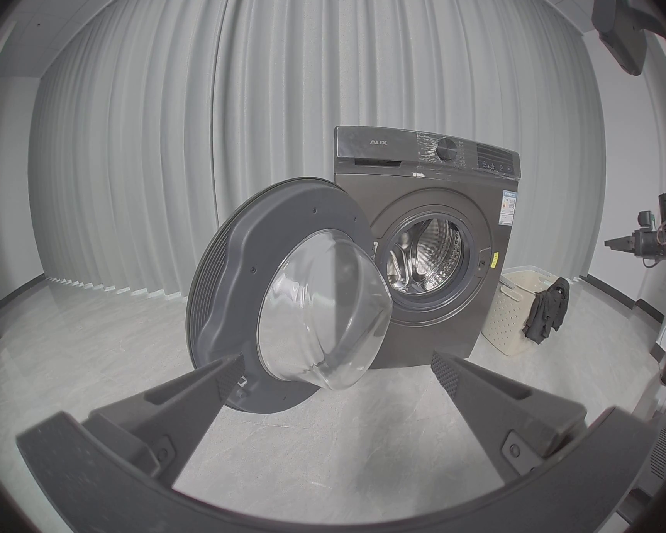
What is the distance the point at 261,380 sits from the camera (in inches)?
11.05

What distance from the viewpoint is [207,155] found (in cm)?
85.7

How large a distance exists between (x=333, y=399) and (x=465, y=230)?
2.355 feet

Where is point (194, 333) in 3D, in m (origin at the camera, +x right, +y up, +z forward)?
(-0.165, -0.081, 0.205)

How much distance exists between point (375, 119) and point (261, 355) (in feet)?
3.671

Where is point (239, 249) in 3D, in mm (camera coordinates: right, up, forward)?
(-107, 18, 217)

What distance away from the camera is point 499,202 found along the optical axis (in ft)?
1.619

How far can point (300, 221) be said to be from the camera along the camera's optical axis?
27.8cm

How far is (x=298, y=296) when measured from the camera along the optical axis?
0.880ft

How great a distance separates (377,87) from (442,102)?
14.10 inches

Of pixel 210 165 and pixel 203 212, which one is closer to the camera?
pixel 210 165

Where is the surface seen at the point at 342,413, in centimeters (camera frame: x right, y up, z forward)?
(3.1, -49.9, 59.8)

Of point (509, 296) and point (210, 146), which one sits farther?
point (210, 146)

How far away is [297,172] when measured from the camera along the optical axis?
980 mm

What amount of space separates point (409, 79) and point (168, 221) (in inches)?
62.23

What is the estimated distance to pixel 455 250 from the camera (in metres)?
0.626

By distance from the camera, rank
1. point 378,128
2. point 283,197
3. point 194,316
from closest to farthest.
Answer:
point 194,316 < point 283,197 < point 378,128

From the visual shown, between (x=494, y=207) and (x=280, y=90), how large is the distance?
1.061 metres

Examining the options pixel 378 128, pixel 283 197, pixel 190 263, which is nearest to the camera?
pixel 283 197

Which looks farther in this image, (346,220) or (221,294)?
(346,220)

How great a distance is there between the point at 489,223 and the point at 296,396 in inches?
27.85

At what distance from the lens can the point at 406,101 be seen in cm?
79.1

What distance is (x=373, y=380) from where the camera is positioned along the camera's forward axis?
72.3 cm
